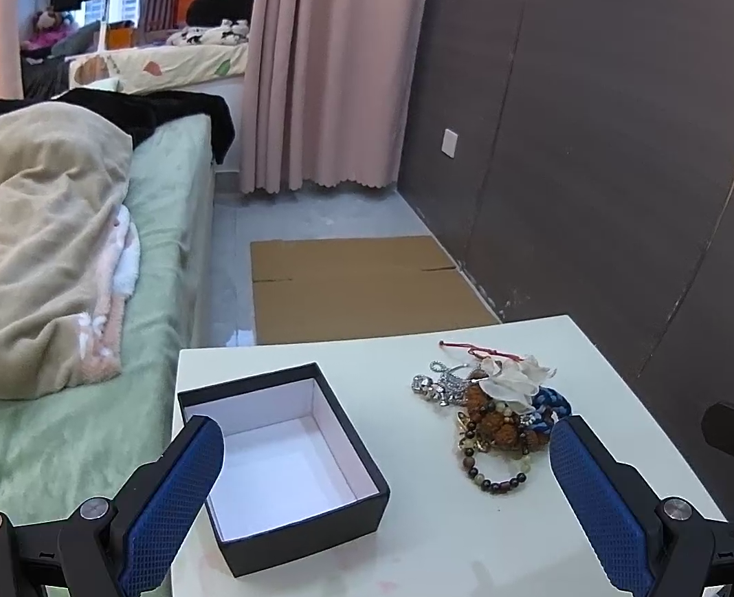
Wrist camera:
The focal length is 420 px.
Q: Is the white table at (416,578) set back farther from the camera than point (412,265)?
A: No.
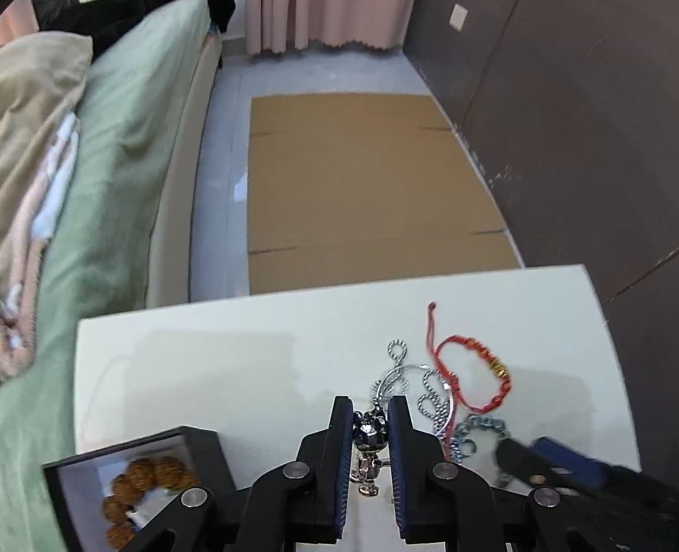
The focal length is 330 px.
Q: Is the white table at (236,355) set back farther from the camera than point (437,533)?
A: Yes.
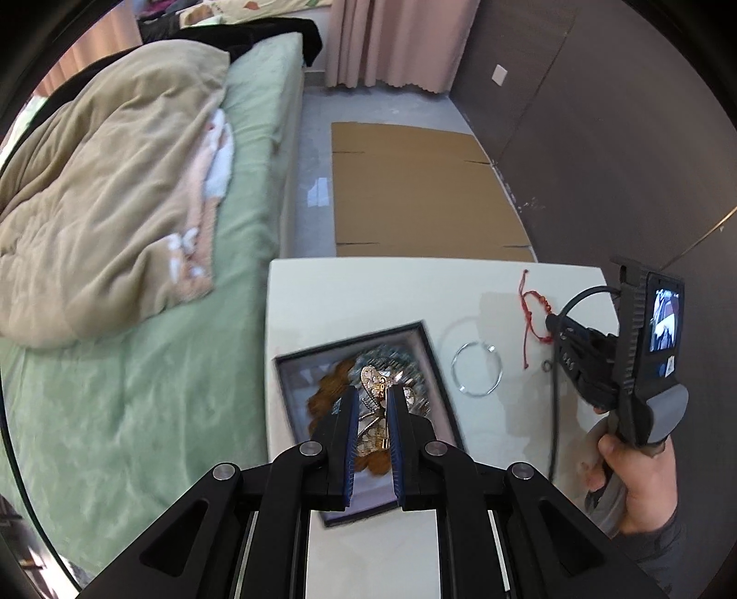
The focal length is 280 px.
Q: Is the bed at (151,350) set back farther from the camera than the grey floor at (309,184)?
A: No.
